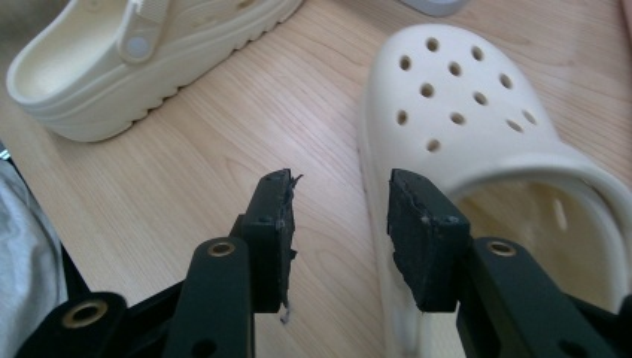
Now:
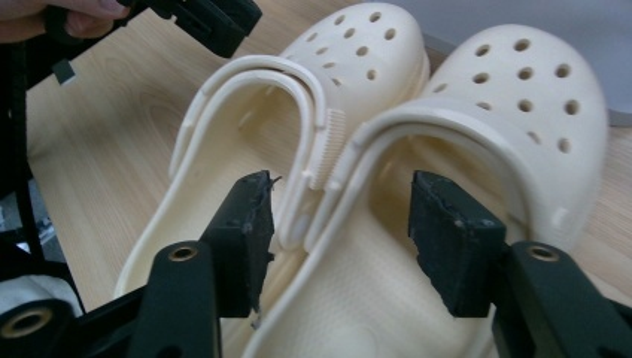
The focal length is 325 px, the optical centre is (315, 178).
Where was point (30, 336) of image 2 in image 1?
on the gripper
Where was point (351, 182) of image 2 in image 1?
moved
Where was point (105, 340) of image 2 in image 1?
on the gripper
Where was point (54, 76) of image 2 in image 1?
out of view
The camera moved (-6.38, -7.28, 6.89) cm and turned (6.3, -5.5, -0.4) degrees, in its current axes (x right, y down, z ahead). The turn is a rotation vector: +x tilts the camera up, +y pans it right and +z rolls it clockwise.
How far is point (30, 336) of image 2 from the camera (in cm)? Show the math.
Same point in image 1: it moves with the camera, so can't triangulate
Depth by eye ~ 5.0 cm
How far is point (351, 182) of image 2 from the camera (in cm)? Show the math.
Same point in image 1: it moved, so can't triangulate
Depth by eye ~ 14.7 cm
